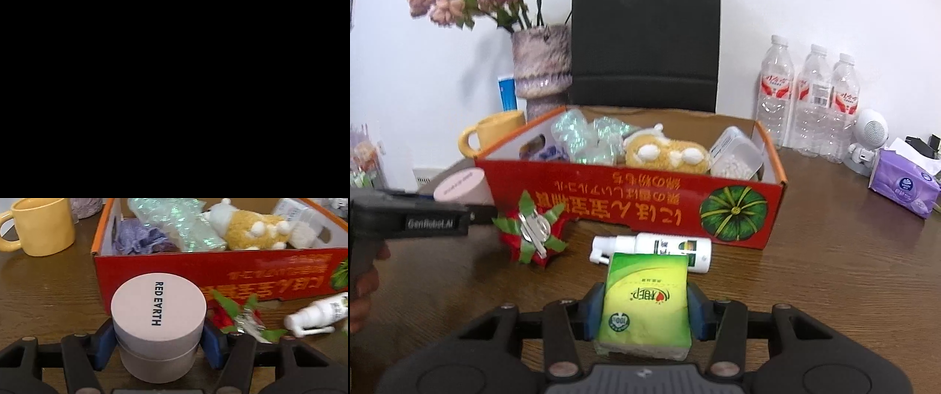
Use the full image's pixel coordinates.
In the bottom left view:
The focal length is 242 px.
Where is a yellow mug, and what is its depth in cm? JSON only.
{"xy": [39, 223], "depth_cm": 30.1}
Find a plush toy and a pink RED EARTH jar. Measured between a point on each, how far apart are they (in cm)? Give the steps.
Plush toy: pixel (252, 229), depth ≈ 28.7 cm
Pink RED EARTH jar: pixel (158, 315), depth ≈ 12.5 cm
Gap across the image ≈ 13.7 cm
Depth gap = 28.7 - 12.5 = 16.2 cm
Straight-line distance = √(gap across the image² + depth gap²) = √(13.7² + 16.2²) = 21.2 cm
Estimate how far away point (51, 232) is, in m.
0.318
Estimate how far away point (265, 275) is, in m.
0.216
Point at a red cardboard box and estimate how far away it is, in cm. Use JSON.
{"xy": [226, 270], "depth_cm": 20.7}
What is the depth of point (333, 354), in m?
0.176
